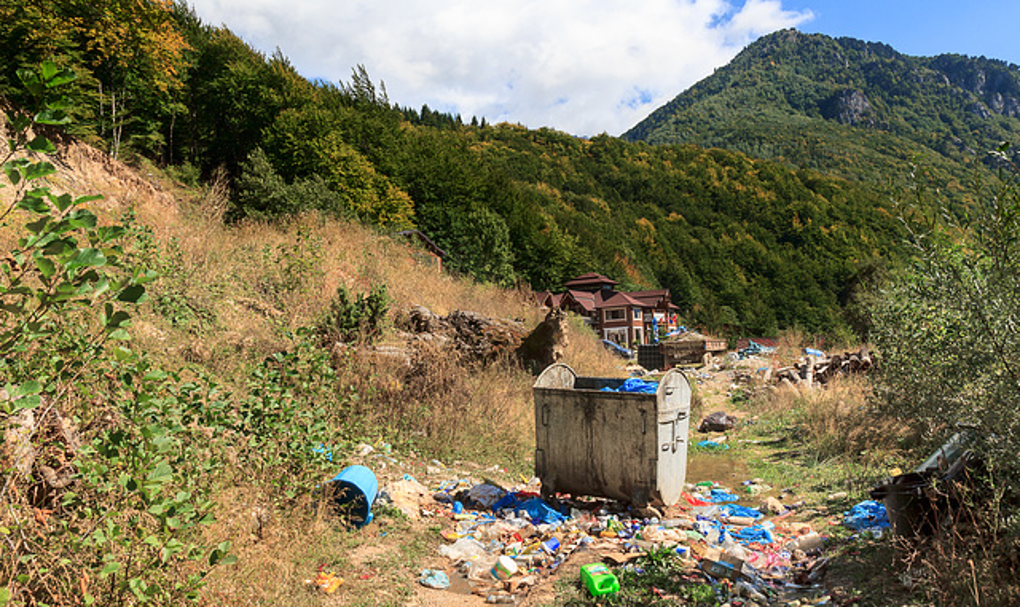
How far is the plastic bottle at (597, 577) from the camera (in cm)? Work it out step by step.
Opposite edges: (580, 579), (618, 579)
True size ≈ 28.4 cm
Size in the image = 618 - 580 = 38 px
Focal length ≈ 510 px
Distance from the camera = focal length × true size / size in the image = 510 × 28.4 / 38 = 381.2 cm
